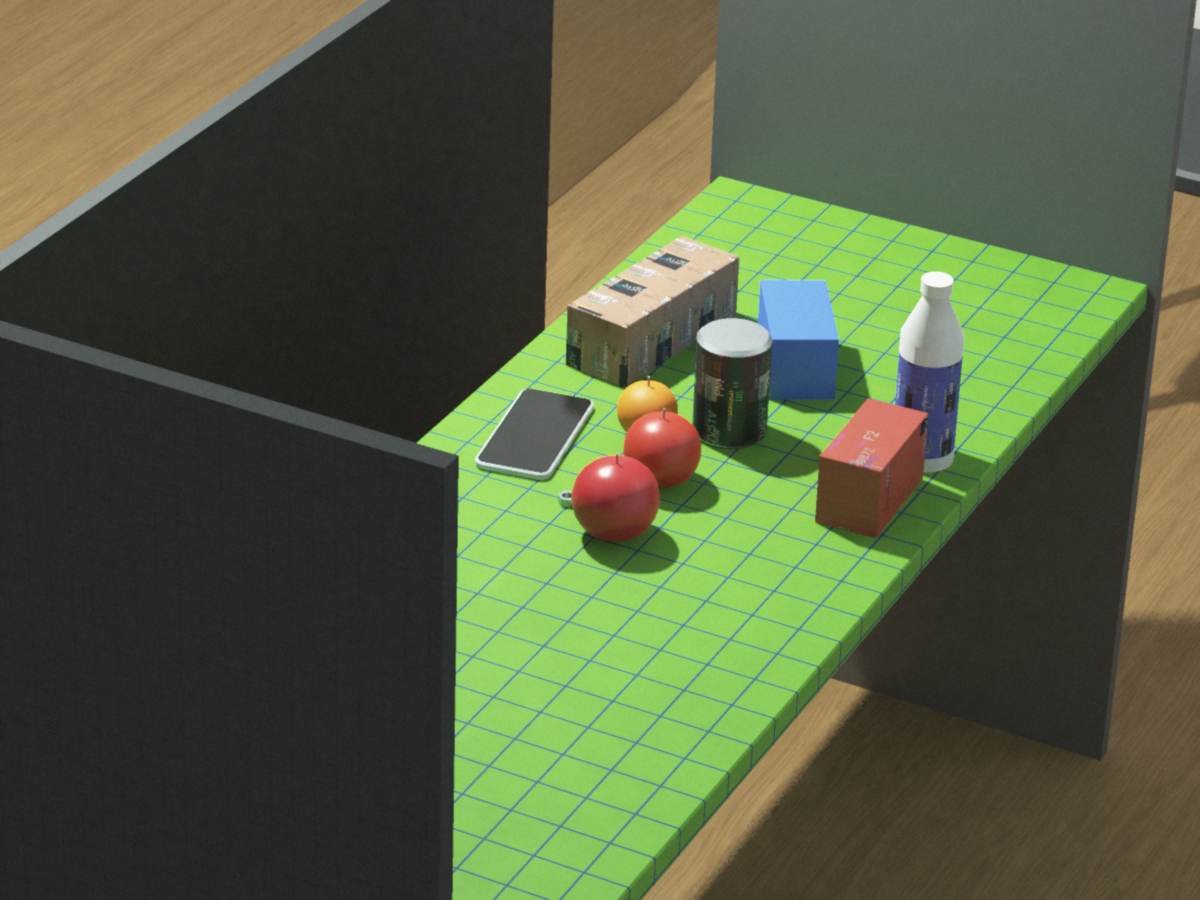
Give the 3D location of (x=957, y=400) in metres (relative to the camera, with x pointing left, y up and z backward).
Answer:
(-0.346, 0.048, -3.705)

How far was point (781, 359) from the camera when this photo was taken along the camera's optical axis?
3.815 meters

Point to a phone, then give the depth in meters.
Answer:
[534, 434], 3.748 meters

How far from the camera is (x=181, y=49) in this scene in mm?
5979

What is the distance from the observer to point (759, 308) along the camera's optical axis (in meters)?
3.919

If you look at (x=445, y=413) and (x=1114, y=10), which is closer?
(x=1114, y=10)

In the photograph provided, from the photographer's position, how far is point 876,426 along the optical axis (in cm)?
365.0

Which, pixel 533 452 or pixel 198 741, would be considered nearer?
pixel 198 741

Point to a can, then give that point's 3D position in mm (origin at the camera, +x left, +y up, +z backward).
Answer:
(732,383), at (-128, 64, -3710)

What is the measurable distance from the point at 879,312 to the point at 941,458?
12.77 inches

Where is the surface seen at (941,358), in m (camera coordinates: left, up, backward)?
(-0.327, 0.087, -3.661)

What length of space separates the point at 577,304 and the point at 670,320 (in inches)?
3.92

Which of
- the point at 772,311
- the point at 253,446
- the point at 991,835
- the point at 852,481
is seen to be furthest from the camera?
the point at 991,835

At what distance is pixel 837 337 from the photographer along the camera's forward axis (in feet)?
12.502

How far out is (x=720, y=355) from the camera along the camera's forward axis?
3.697 meters

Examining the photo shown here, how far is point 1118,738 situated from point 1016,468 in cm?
37.9

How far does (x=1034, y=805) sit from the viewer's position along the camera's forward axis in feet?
14.124

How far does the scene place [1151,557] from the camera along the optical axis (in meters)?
4.769

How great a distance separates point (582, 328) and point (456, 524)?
4.098ft
